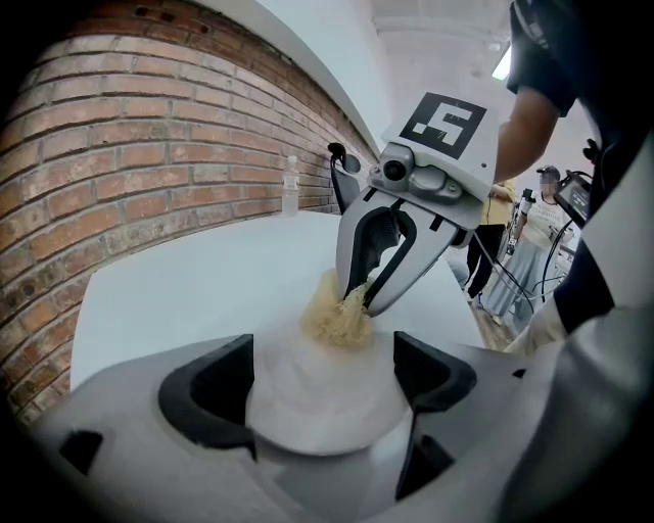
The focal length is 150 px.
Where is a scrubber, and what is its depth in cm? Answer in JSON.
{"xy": [337, 318], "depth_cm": 12.1}
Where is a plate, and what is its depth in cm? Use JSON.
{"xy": [322, 403], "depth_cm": 7.7}
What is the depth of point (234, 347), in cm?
6.3
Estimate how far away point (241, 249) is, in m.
0.284
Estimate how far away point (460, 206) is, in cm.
10.8
